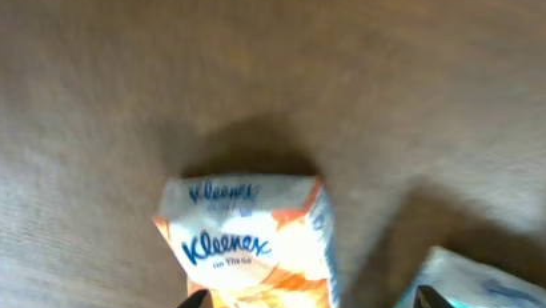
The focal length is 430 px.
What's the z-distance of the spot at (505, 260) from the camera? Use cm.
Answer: approximately 16.6 centimeters
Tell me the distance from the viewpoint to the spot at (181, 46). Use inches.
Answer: approximately 5.8 inches
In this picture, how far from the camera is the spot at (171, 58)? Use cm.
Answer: approximately 14.8 centimeters
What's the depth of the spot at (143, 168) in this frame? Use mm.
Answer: approximately 169 millimeters
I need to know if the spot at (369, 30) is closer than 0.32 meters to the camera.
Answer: yes
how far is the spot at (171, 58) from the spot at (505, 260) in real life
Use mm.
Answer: approximately 150 millimeters
